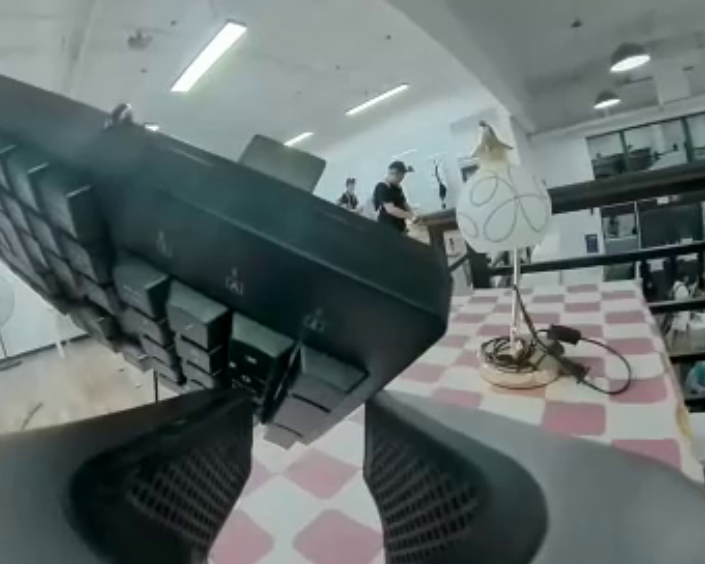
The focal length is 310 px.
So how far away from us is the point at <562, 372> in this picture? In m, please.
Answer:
0.467 m
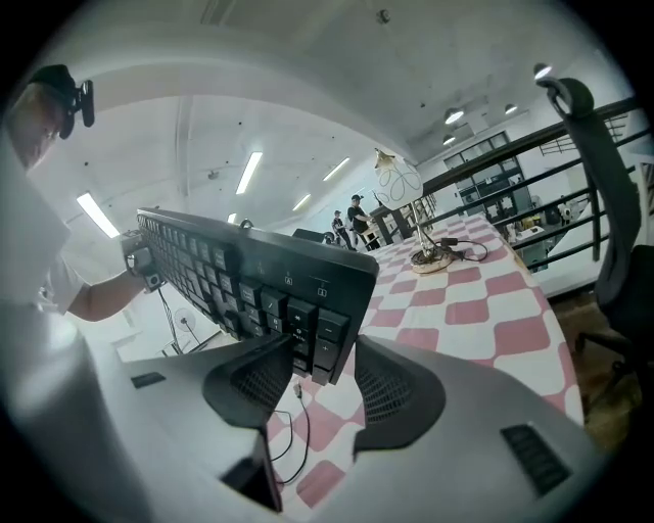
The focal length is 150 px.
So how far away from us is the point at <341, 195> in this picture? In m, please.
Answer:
5.897 m
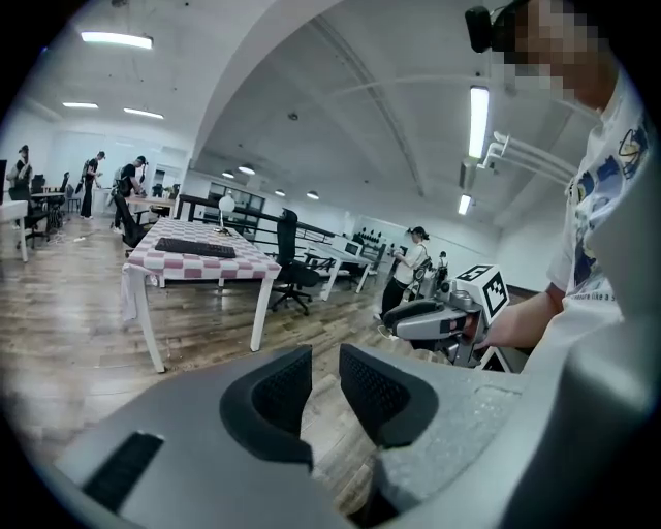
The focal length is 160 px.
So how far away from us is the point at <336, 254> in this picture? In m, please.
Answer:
2.433 m
